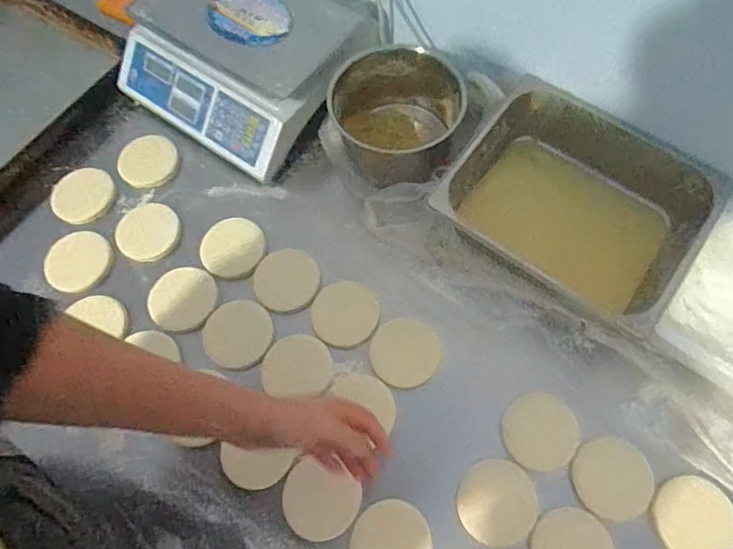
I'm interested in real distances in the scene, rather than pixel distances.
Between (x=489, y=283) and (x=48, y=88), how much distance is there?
0.953 metres

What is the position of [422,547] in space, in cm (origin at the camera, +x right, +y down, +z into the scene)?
(6.7, 32.3, 57.1)

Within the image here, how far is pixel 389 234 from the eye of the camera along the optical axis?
73.7 centimetres

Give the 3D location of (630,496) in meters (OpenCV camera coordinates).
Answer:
(0.319, 0.268, 0.566)

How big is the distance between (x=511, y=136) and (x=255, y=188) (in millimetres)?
413

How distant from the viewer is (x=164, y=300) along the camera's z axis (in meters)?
0.736

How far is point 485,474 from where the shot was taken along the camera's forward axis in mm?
592

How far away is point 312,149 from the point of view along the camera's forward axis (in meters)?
0.808

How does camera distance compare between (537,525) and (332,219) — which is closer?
(537,525)

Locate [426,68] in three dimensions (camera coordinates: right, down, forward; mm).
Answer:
(97, -328, 767)

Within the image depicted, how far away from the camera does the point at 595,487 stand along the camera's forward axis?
1.883ft

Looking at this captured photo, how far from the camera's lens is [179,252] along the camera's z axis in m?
0.757

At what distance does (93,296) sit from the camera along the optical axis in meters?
0.742

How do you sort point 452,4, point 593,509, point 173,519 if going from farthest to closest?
1. point 452,4
2. point 173,519
3. point 593,509

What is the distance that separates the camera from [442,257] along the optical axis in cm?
71.7

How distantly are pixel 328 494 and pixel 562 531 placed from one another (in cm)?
28.7

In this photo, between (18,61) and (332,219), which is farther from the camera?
(18,61)

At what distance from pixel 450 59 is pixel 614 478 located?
66.7 cm

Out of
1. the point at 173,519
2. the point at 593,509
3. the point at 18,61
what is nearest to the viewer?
the point at 593,509

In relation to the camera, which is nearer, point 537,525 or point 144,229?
point 537,525

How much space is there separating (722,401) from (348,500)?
0.501 meters

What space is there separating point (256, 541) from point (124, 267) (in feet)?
1.434

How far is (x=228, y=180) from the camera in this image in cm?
81.0
